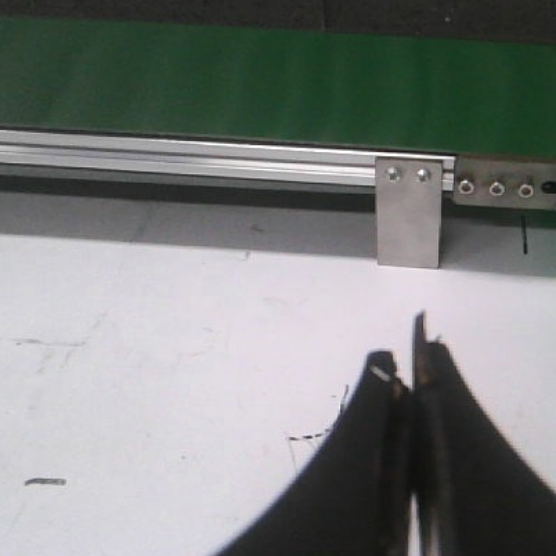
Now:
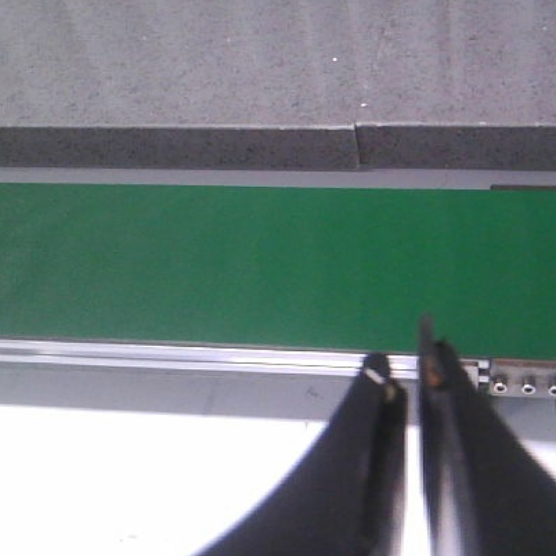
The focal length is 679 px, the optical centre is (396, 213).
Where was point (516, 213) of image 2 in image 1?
[490, 55]
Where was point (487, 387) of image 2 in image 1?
[451, 190]
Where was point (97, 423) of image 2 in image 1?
[5, 245]
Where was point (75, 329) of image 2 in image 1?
out of view
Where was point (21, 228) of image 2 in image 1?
out of view
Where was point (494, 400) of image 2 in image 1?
[457, 240]
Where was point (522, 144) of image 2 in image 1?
[498, 8]
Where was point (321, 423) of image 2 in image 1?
[264, 254]
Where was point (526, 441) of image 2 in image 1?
[490, 274]
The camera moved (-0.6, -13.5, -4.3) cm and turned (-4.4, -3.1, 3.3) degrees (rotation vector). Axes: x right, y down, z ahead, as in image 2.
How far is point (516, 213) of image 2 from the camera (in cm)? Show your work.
In image 1: (490, 55)
Lens distortion: small
With the camera's turn undone = (490, 55) rotated by (4.4, 3.1, -3.3) degrees = (519, -9)
Shift in y = -9 - 213 = -222 px
Pixels from centre = -9 - 213 = -222 px
Depth = (focal length * move down - pixels from centre * move ahead) / shift = (679 * (-13.5) - (-222) * (-4.3)) / (-222) = (-9166.5 - 954.6) / (-222) = -10121.1 / (-222) = 45.6 cm
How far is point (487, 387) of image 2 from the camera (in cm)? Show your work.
In image 1: (451, 190)
Lens distortion: small
With the camera's turn undone = (451, 190) rotated by (4.4, 3.1, -3.3) degrees = (486, 133)
Shift in y = 133 - 387 = -254 px
Pixels from centre = 133 - 213 = -80 px
Depth = (focal length * move down - pixels from centre * move ahead) / shift = (679 * (-13.5) - (-80) * (-4.3)) / (-254) = (-9166.5 - 344) / (-254) = -9510.5 / (-254) = 37.4 cm
